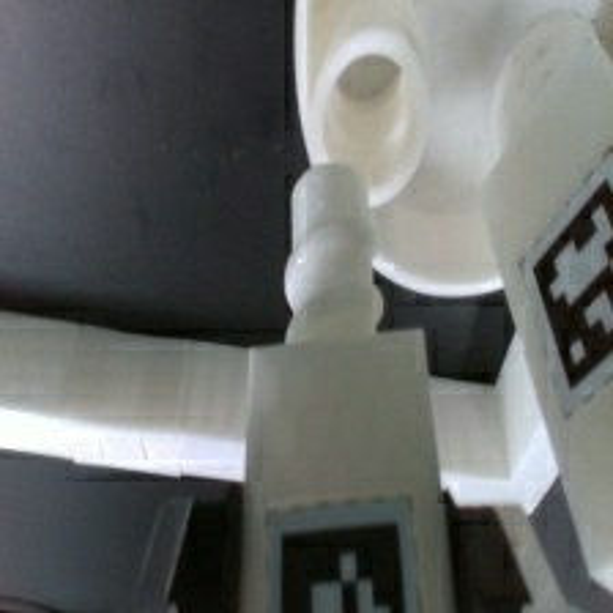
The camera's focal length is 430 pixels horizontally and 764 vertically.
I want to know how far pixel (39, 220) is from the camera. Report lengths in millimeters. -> 183 millimeters
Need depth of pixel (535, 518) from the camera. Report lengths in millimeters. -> 272 millimeters
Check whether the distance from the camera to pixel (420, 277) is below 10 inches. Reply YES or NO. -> YES
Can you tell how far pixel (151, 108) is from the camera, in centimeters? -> 15.8 centimeters
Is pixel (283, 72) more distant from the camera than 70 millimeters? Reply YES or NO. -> YES
